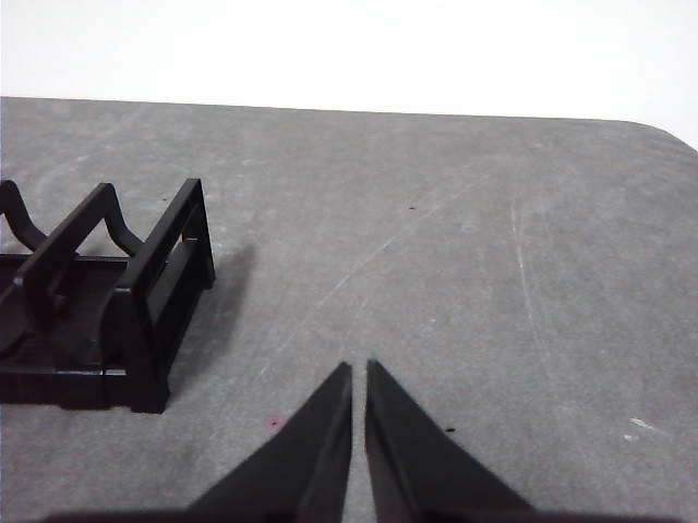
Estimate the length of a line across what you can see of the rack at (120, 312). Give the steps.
True span ≈ 13.3 cm
Edges: (107, 183), (107, 408)
Span in the image = 408 - 183 = 225 px
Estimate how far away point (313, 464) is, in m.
0.076
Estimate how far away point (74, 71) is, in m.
0.663
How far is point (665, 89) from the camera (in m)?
0.685
